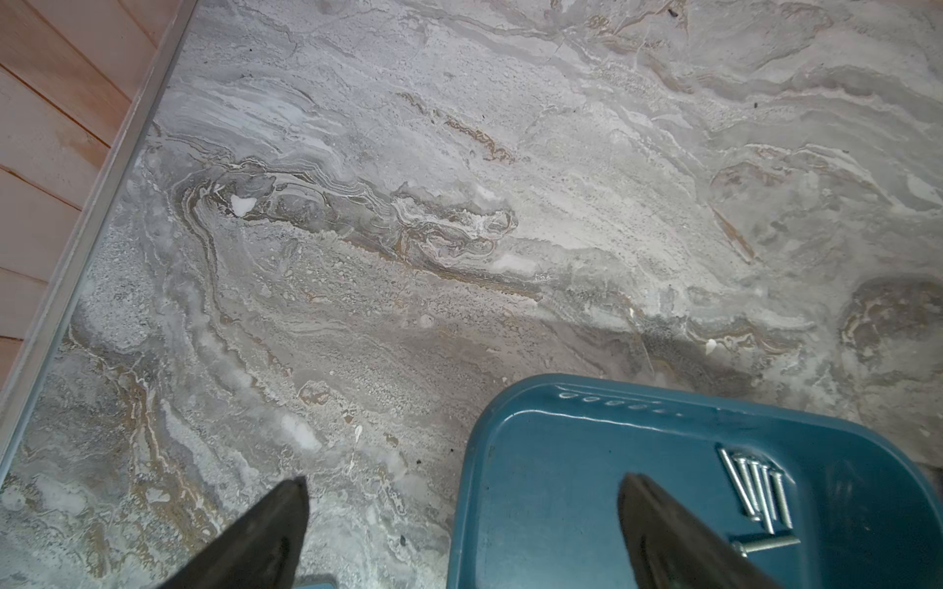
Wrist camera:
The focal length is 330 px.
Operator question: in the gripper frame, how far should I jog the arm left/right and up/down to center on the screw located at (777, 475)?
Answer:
right by 210 mm, down by 109 mm
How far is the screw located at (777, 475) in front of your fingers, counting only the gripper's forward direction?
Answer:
85 mm
